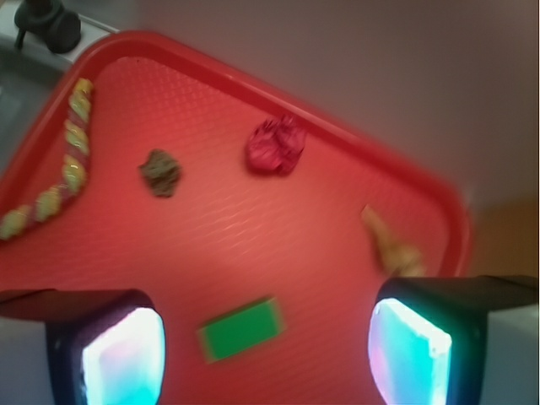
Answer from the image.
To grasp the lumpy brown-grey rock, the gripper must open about 36 mm.
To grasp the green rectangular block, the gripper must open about 37 mm.
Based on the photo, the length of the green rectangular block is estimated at 77 mm.
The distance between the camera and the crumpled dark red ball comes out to 270 mm.
